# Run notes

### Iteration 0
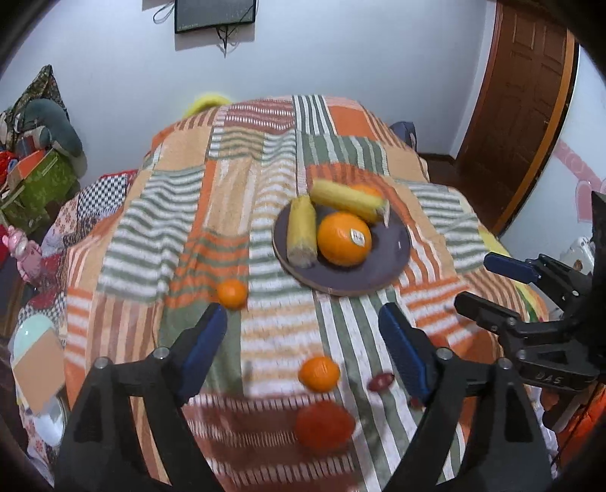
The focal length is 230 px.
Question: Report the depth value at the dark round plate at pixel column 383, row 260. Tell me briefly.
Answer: That's 29.9 cm.

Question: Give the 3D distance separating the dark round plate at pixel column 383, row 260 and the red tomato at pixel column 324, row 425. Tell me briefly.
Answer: That's roughly 21.9 cm.

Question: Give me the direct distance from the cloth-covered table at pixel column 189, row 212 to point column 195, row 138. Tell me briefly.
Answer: 20.1 cm or so.


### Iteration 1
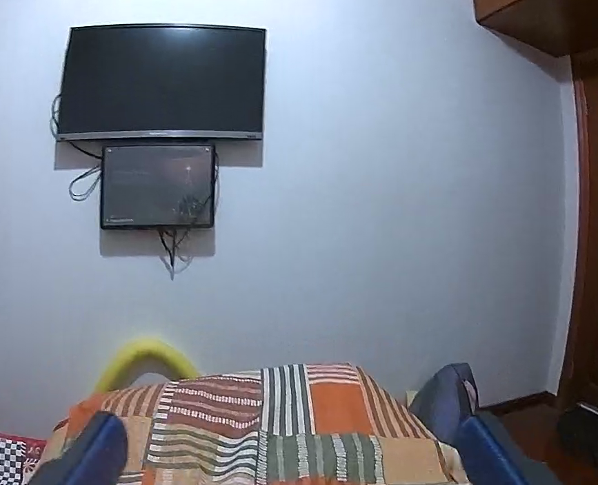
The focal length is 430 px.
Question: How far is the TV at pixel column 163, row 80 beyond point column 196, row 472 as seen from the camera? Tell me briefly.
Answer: Depth difference is 77.5 cm.

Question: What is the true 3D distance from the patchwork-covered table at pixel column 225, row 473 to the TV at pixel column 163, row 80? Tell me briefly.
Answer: Somewhere around 125.7 cm.

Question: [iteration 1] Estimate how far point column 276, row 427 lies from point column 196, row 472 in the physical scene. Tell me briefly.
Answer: I'd say 19.1 cm.

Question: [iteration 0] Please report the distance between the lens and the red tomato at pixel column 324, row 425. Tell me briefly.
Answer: Close to 13.5 cm.

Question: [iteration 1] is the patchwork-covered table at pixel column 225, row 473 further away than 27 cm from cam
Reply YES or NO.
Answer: YES.

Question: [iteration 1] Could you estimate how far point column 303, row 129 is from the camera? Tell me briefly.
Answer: About 158.0 cm.

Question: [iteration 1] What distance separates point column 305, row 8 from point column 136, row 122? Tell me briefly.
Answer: roughly 82.0 cm

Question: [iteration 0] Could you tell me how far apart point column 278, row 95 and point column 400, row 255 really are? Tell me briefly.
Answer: Approximately 123.2 cm.

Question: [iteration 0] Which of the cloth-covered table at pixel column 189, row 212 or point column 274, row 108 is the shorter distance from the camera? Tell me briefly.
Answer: The cloth-covered table at pixel column 189, row 212 sits closer.

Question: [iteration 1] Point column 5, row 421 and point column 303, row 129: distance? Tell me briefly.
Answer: Best guess: 164.5 cm.

